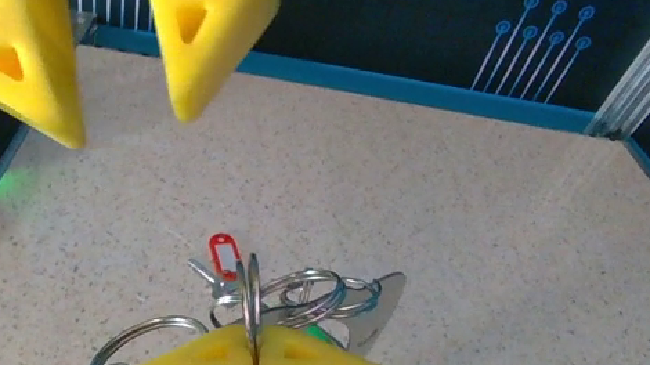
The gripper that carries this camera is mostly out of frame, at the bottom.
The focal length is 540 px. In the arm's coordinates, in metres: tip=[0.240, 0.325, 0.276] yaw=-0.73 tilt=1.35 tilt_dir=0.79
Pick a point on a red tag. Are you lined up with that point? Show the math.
Red tag: at (224, 250)
Where the gripper would land if lowered straight down: below the picture
Gap right in the picture ≈ 0.030 m
Gap up in the picture ≈ 0.244 m
Picture right, in the arm's axes = (cos(yaw), sin(yaw)) = (cos(-0.73), sin(-0.73)) = (0.745, -0.667)
Picture up, in the arm's axes = (-sin(yaw), cos(yaw)) = (0.667, 0.745)
Move = gap right · picture right + gap up · picture up = 0.030 · (0.745, -0.667) + 0.244 · (0.667, 0.745) = (0.185, 0.162) m
New position = tip + move = (0.240, 0.325) + (0.185, 0.162) = (0.425, 0.487) m
Length of the move = √(0.185² + 0.162²) = 0.246 m
Lined up (within 0.02 m)? 0.246 ≥ 0.02, so no
